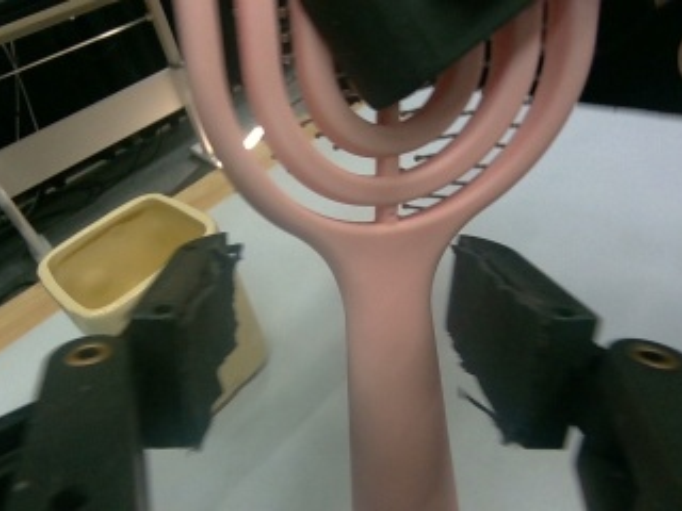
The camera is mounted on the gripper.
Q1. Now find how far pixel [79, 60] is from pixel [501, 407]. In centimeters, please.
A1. 185.6 centimeters.

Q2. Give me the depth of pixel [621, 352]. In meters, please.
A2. 0.073 meters.

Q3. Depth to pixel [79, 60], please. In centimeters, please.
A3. 152.4 centimeters.

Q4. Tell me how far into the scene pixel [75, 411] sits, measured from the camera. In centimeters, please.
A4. 5.5 centimeters.

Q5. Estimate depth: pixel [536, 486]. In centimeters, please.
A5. 22.7 centimeters.

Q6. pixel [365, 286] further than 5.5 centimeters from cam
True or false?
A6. True.

